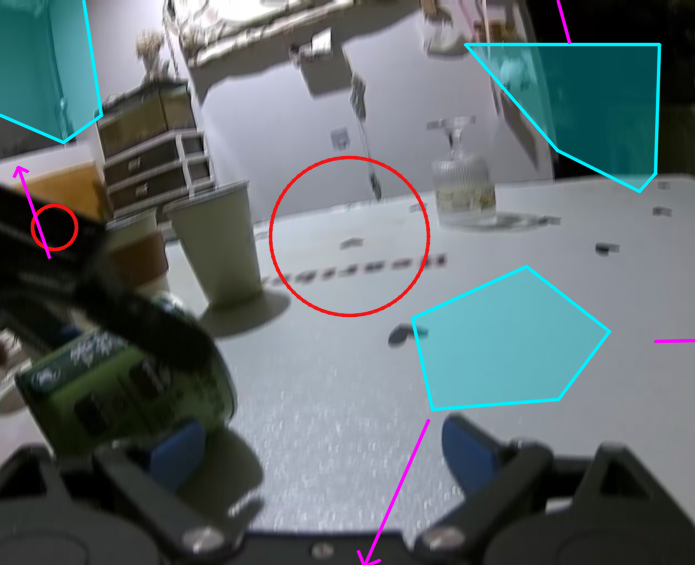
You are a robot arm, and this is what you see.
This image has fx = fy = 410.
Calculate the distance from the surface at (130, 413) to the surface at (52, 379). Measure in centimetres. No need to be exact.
3cm
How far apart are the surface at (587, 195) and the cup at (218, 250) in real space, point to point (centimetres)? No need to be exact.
Around 48cm, point to point.
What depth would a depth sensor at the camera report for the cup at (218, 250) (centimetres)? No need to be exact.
It's roughly 34cm from the lens.
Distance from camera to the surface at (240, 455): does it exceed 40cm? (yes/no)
no
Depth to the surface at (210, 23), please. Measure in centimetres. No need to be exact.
Around 110cm.
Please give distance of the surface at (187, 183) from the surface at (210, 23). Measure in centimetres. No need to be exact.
They're about 56cm apart.
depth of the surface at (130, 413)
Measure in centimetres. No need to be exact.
I'd say 13cm.
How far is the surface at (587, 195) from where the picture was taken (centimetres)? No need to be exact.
Roughly 49cm.
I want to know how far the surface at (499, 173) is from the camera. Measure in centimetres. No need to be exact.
I'd say 117cm.
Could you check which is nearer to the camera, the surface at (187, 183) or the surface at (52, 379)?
That's the surface at (52, 379).
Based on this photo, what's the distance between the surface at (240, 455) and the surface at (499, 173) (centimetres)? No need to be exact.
About 120cm.
